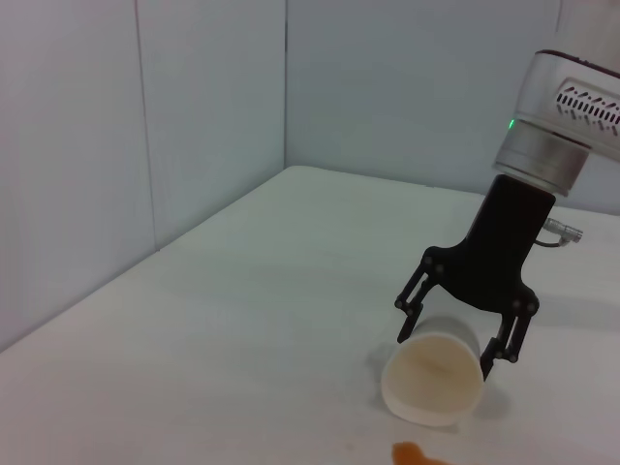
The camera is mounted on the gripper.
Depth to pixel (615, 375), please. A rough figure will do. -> 51 centimetres
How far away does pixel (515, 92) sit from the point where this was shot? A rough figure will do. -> 82 centimetres
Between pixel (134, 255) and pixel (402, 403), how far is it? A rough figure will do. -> 33 centimetres
